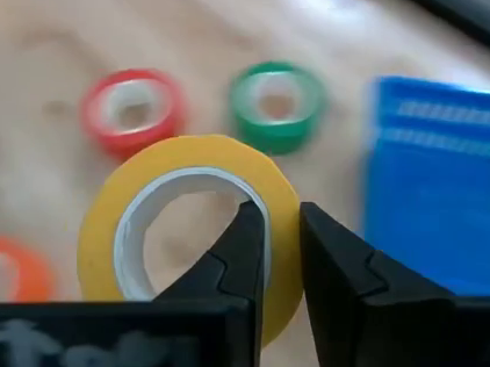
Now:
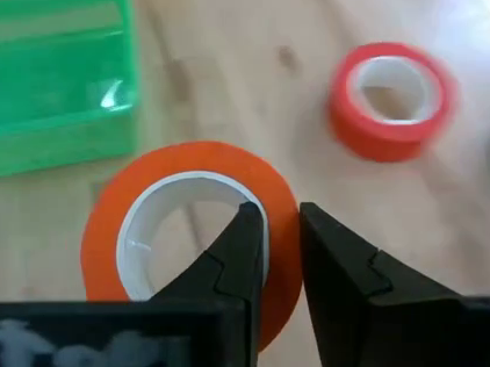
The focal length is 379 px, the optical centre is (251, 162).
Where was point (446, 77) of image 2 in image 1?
[169, 83]
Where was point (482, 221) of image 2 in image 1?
hidden
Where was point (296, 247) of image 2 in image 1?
on the gripper
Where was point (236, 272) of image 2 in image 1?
on the gripper
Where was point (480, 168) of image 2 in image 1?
hidden
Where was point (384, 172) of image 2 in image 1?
hidden
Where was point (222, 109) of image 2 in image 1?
[9, 169]
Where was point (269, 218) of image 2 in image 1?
moved
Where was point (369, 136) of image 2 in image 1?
[120, 148]
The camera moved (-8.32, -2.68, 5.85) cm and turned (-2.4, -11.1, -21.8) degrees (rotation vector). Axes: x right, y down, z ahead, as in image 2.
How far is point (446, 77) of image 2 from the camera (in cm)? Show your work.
Match in image 1: (169, 83)
Lens distortion: small
With the camera's turn undone = (169, 83) rotated by (2.4, 11.1, 21.8) degrees = (279, 57)
Parallax in x = 279 - 446 = -167 px
Pixels from centre = 279 - 251 = 28 px
Depth = (focal length * move right - pixels from centre * move ahead) / parallax = (379 * (-8.32) - 28 * 5.85) / (-167) = (-3153.28 - 163.8) / (-167) = -3317.08 / (-167) = 19.9 cm
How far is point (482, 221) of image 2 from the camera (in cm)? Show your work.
Match in image 1: hidden, so can't triangulate
Estimated depth: about 18.8 cm
